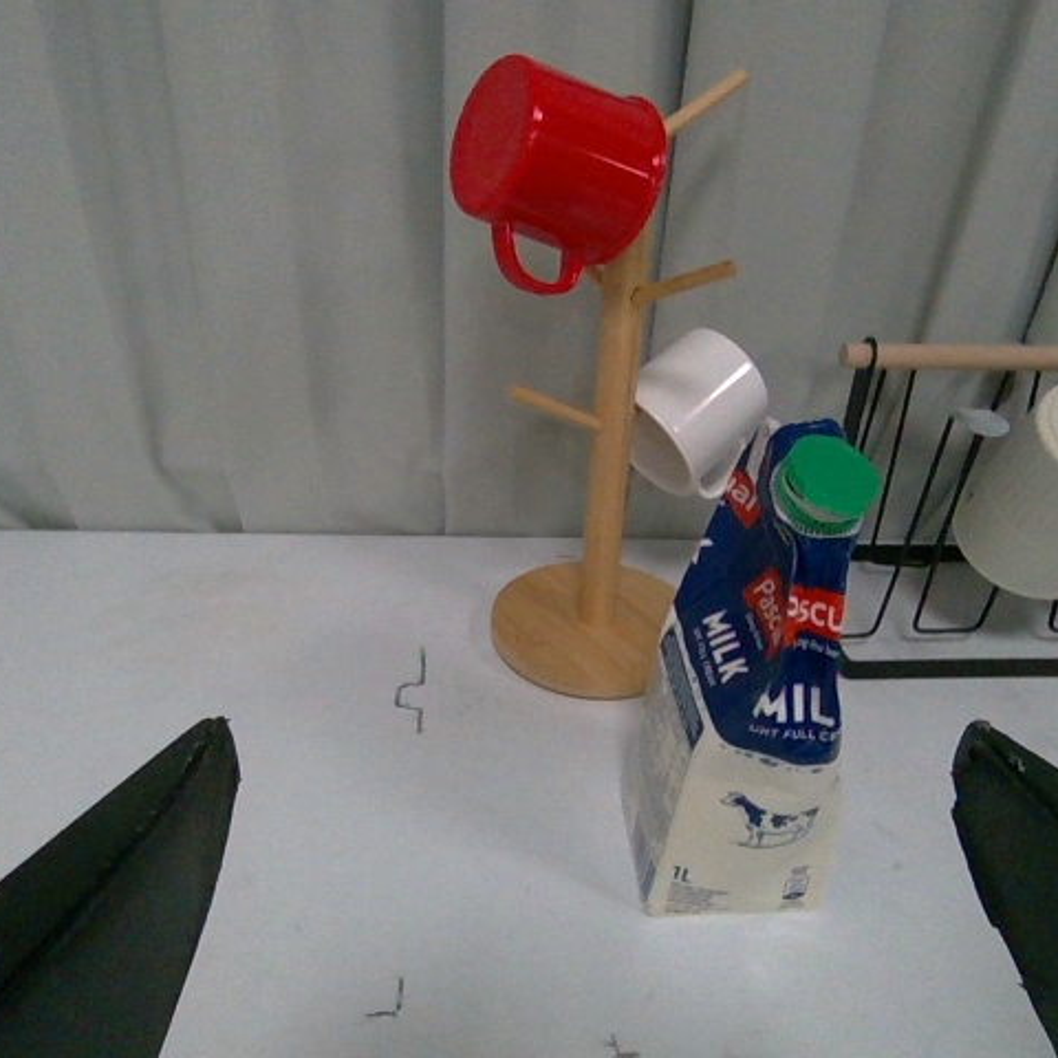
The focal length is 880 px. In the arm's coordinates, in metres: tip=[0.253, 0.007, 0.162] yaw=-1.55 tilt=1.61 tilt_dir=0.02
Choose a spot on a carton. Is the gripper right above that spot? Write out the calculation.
Carton: at (752, 686)
Going straight down, the gripper lands: below the image
Gap right in the image ≈ 0.078 m
Gap up in the image ≈ 0.151 m
Image right, in the arm's axes = (cos(yaw), sin(yaw)) = (cos(-1.55), sin(-1.55)) = (0.021, -1.000)
Image up, in the arm's axes = (-sin(yaw), cos(yaw)) = (1.000, 0.021)
Move = gap right × image right + gap up × image up = 0.078 × (0.021, -1.000) + 0.151 × (1.000, 0.021) = (0.153, -0.075) m
Goal = tip + move = (0.253, 0.007) + (0.153, -0.075) = (0.406, -0.068) m
Distance to move = √(0.153² + (-0.075)²) = 0.170 m
Lined up (within 0.02 m)? 0.170 ≥ 0.02, so no
